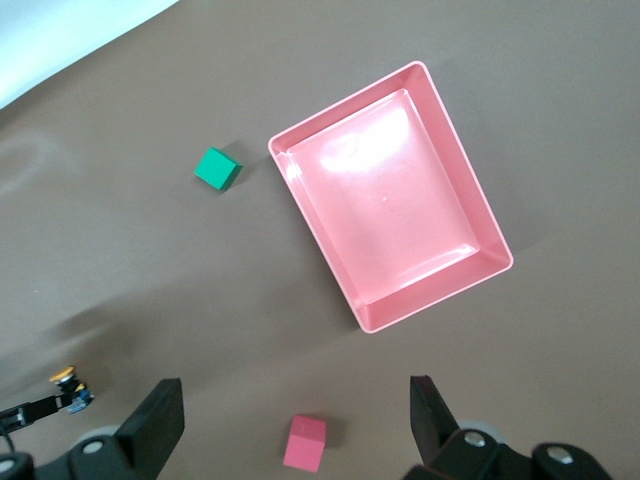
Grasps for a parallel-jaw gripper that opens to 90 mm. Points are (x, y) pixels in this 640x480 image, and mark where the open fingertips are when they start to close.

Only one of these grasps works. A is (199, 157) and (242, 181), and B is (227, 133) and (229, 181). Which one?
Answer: A

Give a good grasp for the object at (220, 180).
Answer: [[211, 143], [231, 194]]

